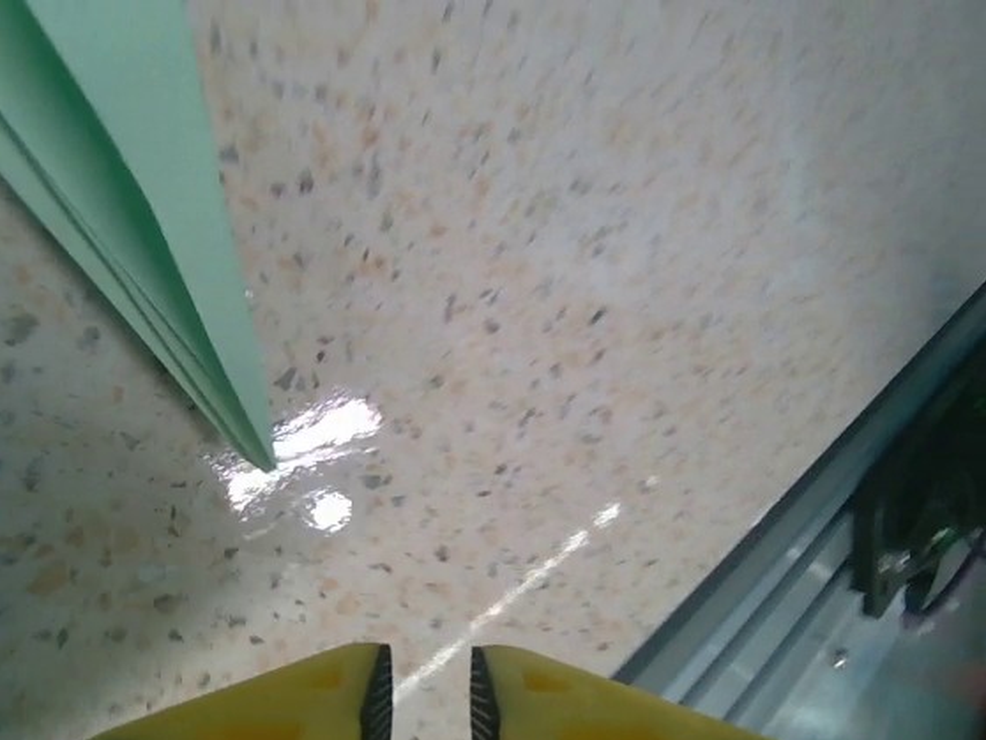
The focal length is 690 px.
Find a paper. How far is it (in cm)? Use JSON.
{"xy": [101, 149], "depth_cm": 8.6}
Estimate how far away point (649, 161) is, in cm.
15.9
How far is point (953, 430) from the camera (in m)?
0.326
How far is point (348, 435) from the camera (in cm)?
11.9
